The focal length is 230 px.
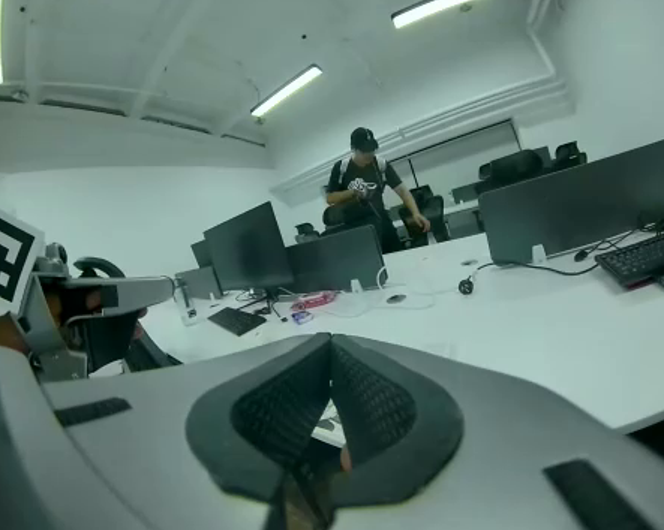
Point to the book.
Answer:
[326,424]

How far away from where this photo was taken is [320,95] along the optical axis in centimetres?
325.6

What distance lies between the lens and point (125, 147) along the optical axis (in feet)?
7.105

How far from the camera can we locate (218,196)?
3.299m

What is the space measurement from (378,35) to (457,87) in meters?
1.345

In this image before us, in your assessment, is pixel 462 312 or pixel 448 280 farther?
pixel 448 280

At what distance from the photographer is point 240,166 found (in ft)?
12.304

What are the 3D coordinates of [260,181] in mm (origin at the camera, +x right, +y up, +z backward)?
(-1406, 1577, -4058)

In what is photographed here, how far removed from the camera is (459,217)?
2.955 m

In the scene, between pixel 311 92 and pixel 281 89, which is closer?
pixel 281 89

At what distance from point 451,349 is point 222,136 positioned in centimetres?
458.7

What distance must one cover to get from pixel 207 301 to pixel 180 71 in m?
2.911

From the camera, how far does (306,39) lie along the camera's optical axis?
2.002 m

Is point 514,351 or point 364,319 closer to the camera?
point 514,351

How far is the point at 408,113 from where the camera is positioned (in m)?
2.785

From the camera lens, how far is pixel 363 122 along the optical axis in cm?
315.6

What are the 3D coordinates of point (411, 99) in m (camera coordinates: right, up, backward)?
(1.201, 2.403, -2.680)

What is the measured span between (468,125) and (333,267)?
3.298 m
